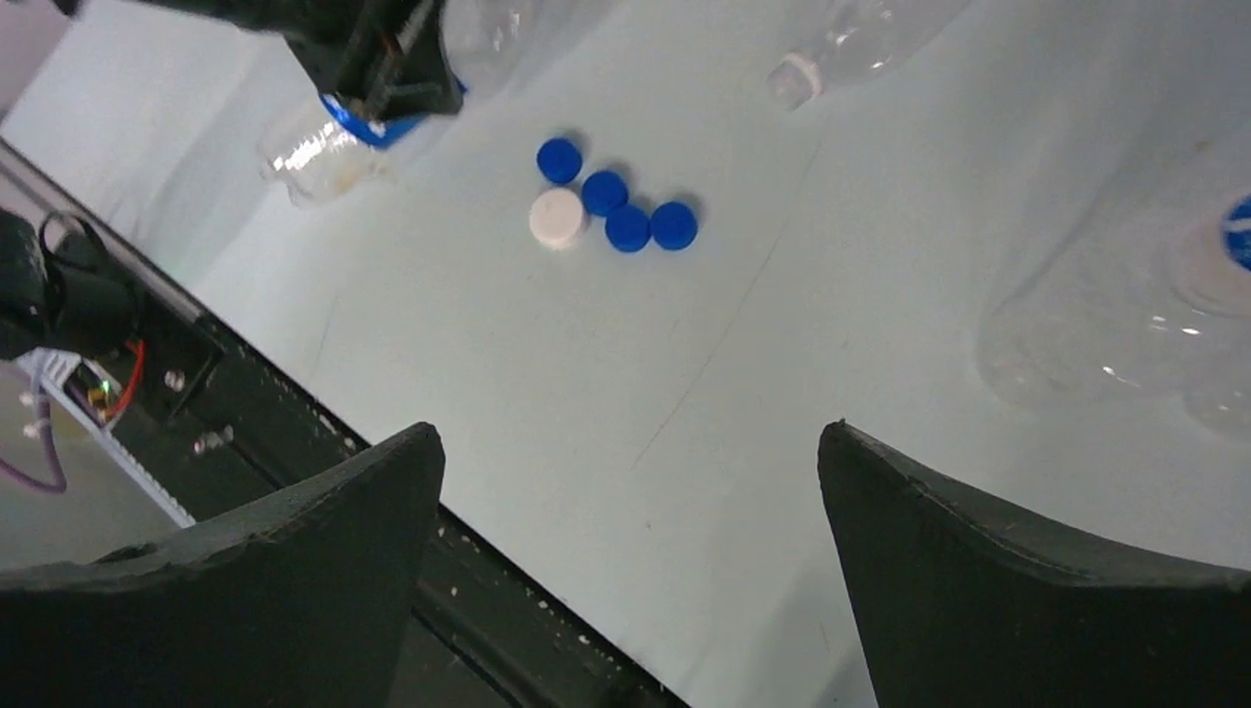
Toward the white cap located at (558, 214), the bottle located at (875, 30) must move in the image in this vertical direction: down.
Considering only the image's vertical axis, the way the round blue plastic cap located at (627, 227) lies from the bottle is down.
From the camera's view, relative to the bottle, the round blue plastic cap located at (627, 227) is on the left.
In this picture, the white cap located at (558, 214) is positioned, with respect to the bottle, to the left.
